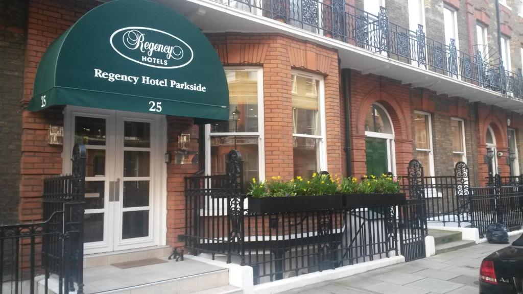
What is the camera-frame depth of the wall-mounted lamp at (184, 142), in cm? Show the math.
Opposite edges: (183, 133), (183, 150)
Real size parallel to the image plane ≈ 28.9 cm
Apparent size = 150 - 133 = 17 px
Focal length ≈ 400 px
Distance from the camera = focal length · real size / apparent size = 400 · 28.9 / 17 = 680.0 cm
